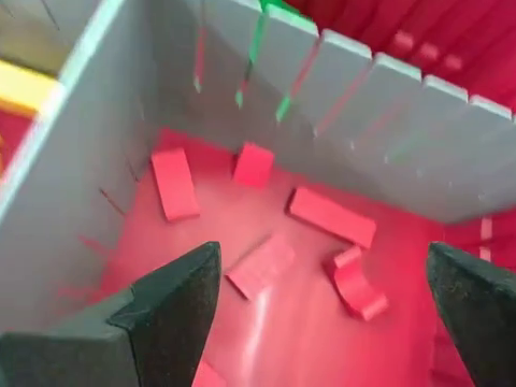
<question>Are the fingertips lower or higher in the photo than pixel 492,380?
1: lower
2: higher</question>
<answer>2</answer>
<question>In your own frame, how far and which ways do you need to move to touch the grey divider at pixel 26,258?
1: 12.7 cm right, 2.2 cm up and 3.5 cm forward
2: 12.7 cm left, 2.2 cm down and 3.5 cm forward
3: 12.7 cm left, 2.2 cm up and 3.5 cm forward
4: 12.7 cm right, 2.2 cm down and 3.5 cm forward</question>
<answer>2</answer>
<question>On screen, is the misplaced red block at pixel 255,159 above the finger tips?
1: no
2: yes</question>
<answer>2</answer>
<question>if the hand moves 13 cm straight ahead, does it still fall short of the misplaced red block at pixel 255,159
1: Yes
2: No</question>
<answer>1</answer>
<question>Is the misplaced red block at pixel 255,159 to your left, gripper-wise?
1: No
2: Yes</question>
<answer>2</answer>
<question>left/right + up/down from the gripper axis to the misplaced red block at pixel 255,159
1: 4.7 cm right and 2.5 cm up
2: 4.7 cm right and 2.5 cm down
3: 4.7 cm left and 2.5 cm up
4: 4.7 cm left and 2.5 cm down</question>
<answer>4</answer>
